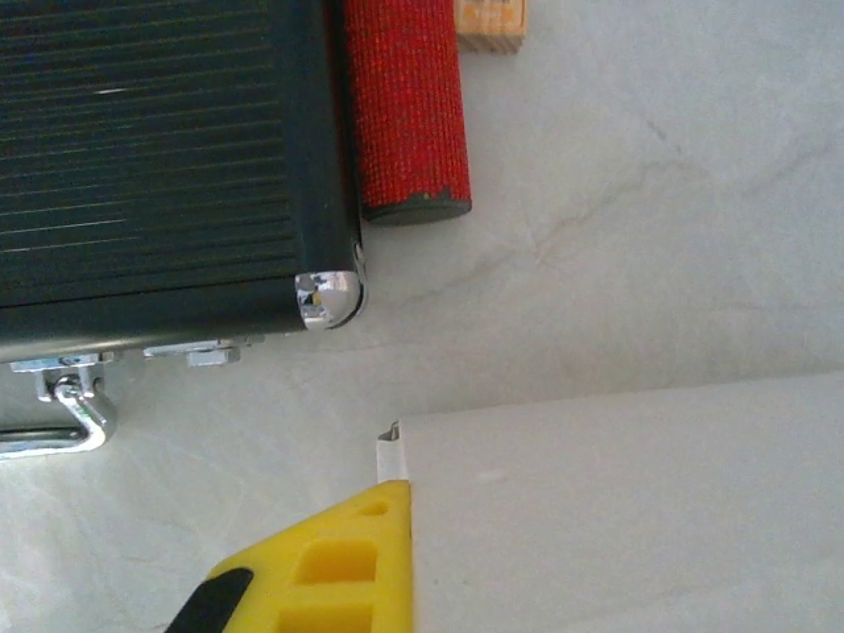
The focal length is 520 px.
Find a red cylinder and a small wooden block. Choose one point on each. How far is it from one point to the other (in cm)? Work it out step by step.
Red cylinder: at (409, 106), depth ≈ 16.5 cm
Small wooden block: at (492, 19), depth ≈ 18.8 cm
Gap in the image plane ≈ 5.1 cm
Depth gap = 18.8 − 16.5 = 2.3 cm
Straight-line distance = √(gap in the image plane² + depth gap²) = √(5.1² + 2.3²) = 5.6 cm
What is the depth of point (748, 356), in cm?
20.2
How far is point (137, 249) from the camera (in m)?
0.14
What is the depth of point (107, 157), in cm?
13.5
